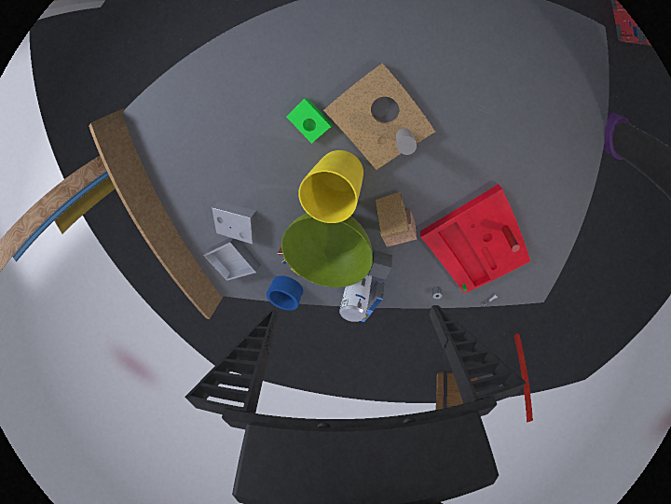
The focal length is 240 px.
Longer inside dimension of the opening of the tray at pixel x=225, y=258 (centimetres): 13 cm
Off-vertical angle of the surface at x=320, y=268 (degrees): 23 degrees
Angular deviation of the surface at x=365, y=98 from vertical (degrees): 90 degrees
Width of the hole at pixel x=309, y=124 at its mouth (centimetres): 2 cm
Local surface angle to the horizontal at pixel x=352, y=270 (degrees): 69 degrees
